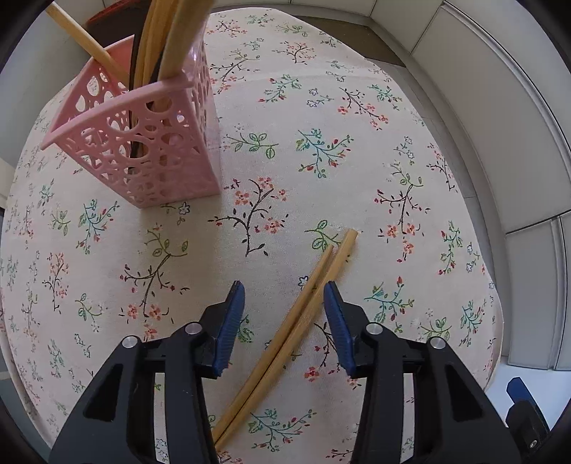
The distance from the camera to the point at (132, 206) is 0.139 meters.
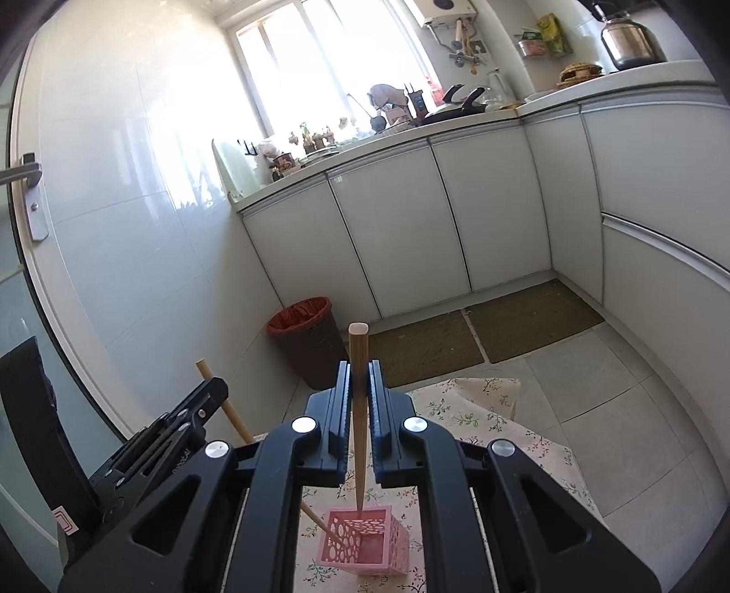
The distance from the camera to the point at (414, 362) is 1.005 meters.
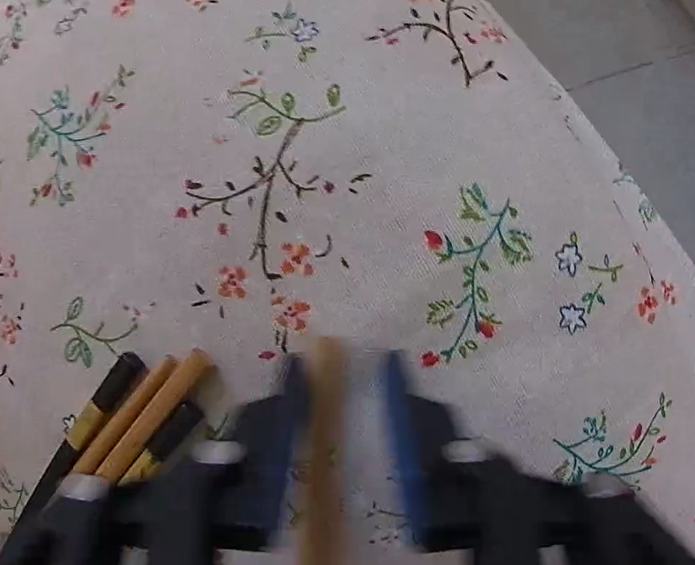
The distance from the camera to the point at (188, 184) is 0.129 meters.
